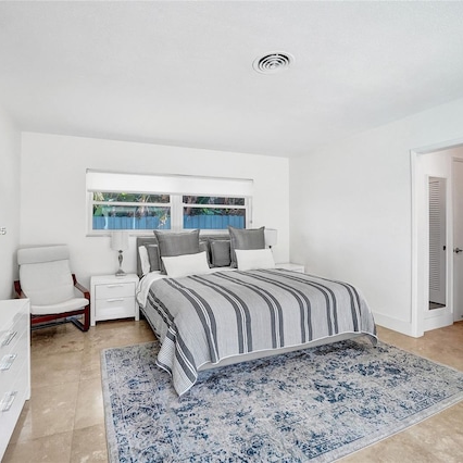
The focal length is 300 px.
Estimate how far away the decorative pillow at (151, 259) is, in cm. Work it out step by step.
Endpoints: (150, 244), (156, 271)
Real size ≈ 37.9 cm
Apparent size = √((156 − 150)² + (271 − 244)²) = 28 px
Depth = focal length × real size / apparent size = 300 × 37.9 / 28 = 406.1 cm
